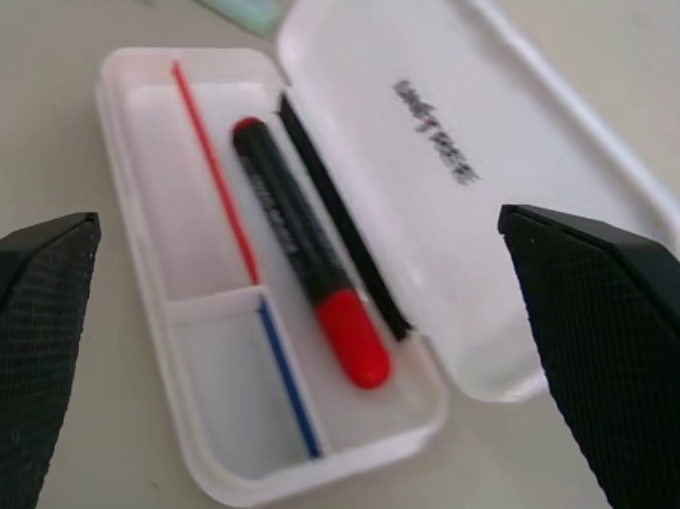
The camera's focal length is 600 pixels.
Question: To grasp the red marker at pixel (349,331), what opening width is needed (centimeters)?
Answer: 1.7 centimeters.

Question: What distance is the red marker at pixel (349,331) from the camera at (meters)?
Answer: 0.213 meters.

